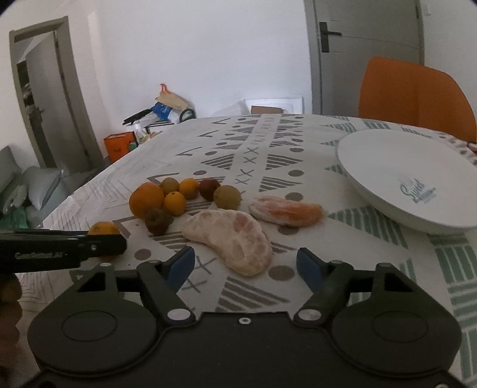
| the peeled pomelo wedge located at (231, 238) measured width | 4.1 cm. |
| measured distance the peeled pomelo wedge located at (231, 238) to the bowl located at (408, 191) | 20.2 cm. |
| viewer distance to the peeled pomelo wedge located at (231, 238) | 17.5 cm. |
